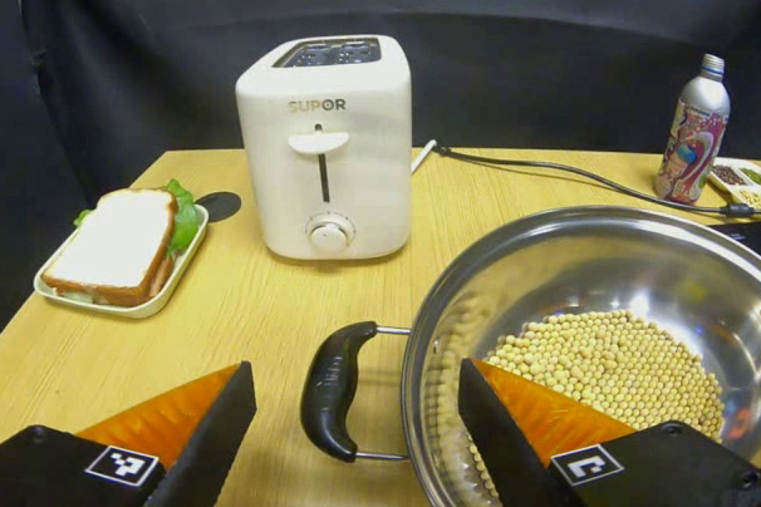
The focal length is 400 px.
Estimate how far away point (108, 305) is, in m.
0.24
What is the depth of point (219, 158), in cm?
46.3
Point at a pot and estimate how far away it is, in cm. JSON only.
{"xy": [594, 256], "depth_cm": 23.1}
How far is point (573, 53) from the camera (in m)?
0.50
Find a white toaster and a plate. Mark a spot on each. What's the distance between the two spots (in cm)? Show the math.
White toaster: at (325, 90), depth ~ 22.2 cm
Plate: at (152, 304), depth ~ 23.8 cm
Difference across the image ~ 19.4 cm
Depth difference = 23.8 - 22.2 = 1.6 cm
Straight-line distance = sqrt(difference across the image**2 + depth difference**2) = sqrt(19.4**2 + 1.6**2) = 19.5 cm
